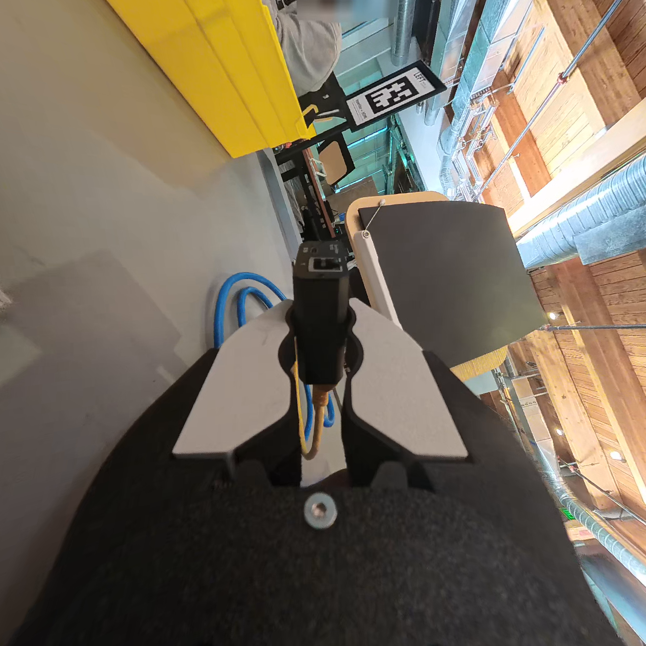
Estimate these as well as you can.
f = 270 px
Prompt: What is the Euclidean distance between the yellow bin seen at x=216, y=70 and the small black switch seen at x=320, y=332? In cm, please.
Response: 28.7 cm

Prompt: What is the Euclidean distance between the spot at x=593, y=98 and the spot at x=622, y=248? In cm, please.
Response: 152.3 cm

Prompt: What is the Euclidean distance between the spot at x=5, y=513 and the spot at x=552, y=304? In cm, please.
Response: 575.1 cm

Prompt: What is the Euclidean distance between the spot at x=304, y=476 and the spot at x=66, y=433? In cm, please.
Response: 20.3 cm

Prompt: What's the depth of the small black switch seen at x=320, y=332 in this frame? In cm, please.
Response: 10.8 cm

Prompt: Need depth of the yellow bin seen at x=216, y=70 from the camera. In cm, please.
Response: 24.6 cm

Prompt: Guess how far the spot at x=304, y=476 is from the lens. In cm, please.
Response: 25.0 cm

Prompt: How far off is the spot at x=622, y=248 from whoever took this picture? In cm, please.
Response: 195.9 cm

